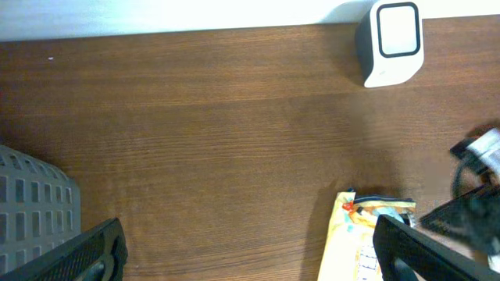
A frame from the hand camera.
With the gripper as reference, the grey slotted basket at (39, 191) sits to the left.
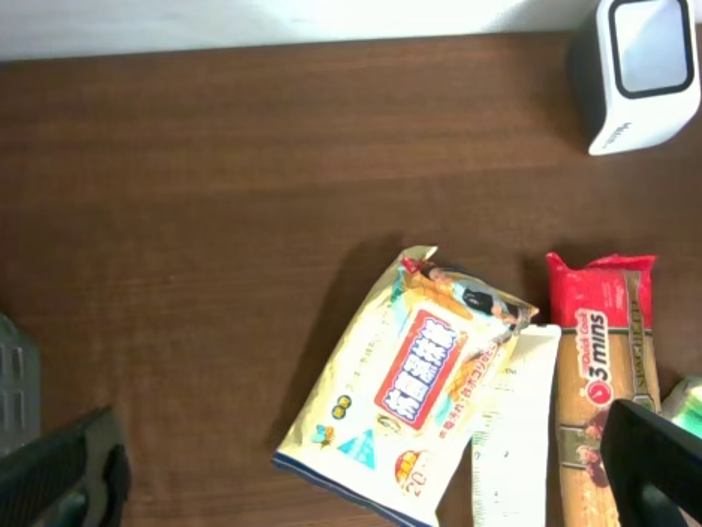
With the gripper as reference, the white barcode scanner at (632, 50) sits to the right.
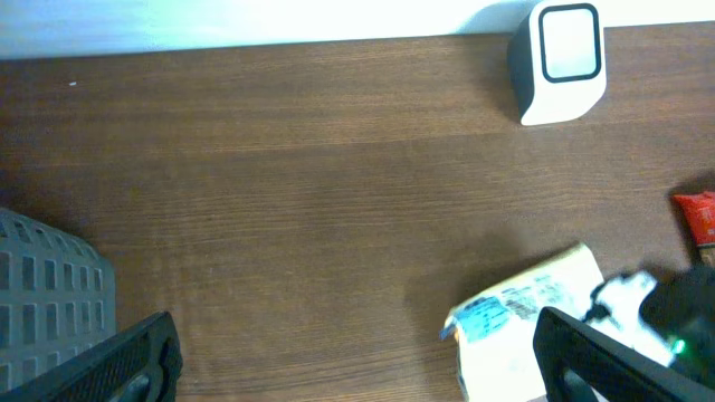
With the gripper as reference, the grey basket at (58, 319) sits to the left.
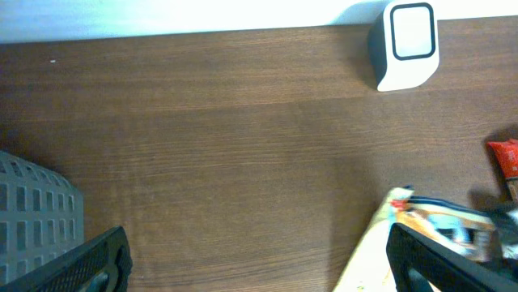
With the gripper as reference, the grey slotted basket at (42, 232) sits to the left.
